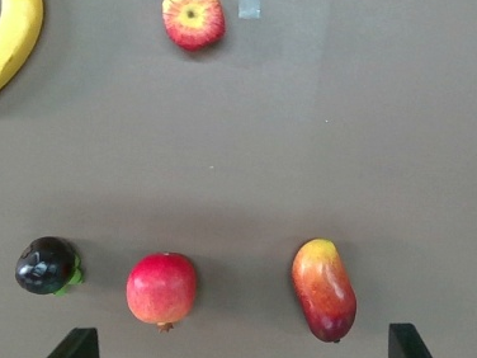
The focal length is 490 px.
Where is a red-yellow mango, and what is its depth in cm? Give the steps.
Pixel: (324, 288)
Opposite edges: (305, 243), (342, 336)
Span in pixels = sqrt((342 - 305)**2 + (336 - 243)**2) = 100 px
Real span ~ 11.3 cm
Depth = focal length * real span / span in pixels = 490 * 11.3 / 100 = 55.4 cm
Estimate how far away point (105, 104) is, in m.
0.57
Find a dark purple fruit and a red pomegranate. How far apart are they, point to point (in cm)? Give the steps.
Dark purple fruit: pixel (46, 265), depth ~ 52.7 cm
Red pomegranate: pixel (161, 288), depth ~ 52.5 cm
Difference across the image ~ 12.8 cm
Depth difference = 52.7 - 52.5 = 0.2 cm
Distance = sqrt(difference across the image**2 + depth difference**2) = sqrt(12.8**2 + 0.2**2) = 12.8 cm
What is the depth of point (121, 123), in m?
0.57
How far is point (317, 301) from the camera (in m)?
0.55
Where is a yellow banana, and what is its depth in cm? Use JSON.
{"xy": [17, 31], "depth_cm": 52.0}
